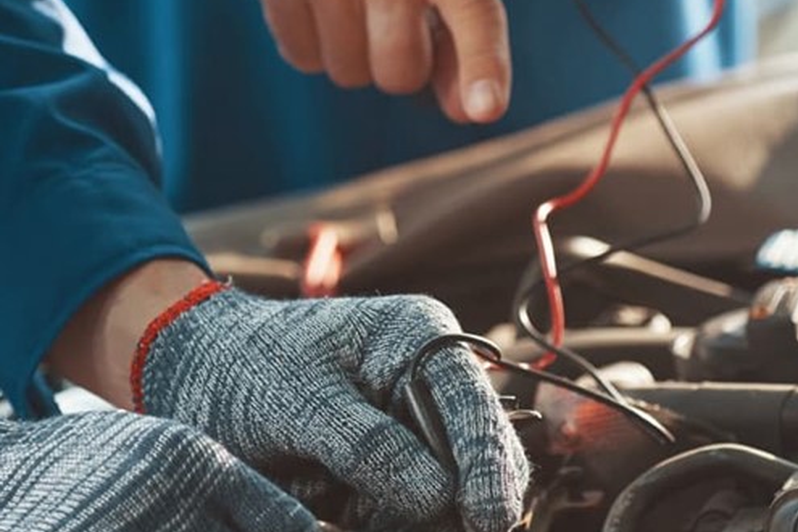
Q1. From the camera, how far is the gray knitted glove at (x=339, y=400)? (Unit: inches) Reply in plain English.
A1. 42.3 inches, roughly.

